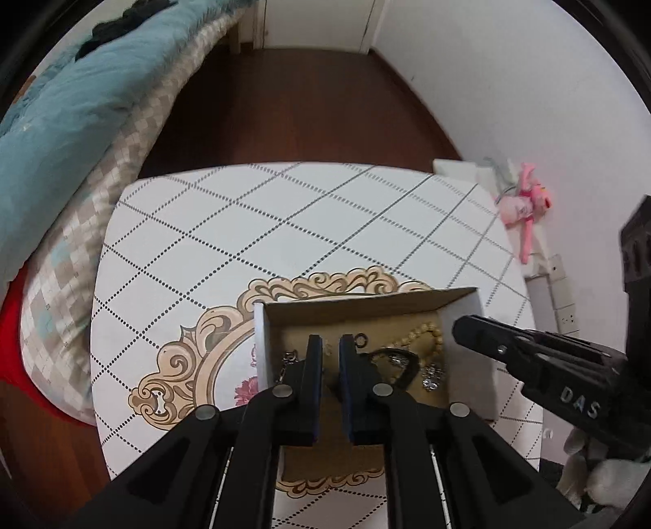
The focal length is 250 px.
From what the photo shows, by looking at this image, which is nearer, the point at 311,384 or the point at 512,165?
the point at 311,384

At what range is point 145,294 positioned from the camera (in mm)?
198

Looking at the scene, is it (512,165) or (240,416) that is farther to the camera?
(512,165)

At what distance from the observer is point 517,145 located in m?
0.59

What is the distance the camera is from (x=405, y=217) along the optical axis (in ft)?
0.91

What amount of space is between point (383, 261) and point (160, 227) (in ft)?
0.80

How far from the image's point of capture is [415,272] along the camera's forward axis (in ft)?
0.83

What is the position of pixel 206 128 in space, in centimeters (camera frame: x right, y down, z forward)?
(-52.4, -63.9, 84.6)

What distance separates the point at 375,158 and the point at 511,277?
806 millimetres

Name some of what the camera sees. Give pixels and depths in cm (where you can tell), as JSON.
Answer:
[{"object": "small ring", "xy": [360, 338]}, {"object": "open cardboard box", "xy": [260, 342], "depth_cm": 14.0}, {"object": "teal blanket", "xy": [73, 121]}, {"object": "beige bead bracelet", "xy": [427, 333]}, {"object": "white table", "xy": [284, 227], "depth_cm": 24.7}]

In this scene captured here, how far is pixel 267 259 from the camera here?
232mm

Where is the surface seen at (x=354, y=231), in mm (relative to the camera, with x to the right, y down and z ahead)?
(29, -48, 259)

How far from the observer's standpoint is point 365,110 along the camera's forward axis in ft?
3.44

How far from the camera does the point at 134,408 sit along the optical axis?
6.19 inches

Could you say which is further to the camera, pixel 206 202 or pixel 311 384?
pixel 206 202

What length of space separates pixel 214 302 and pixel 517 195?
844 millimetres

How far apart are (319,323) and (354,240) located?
0.10 metres

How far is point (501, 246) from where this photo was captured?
0.969ft
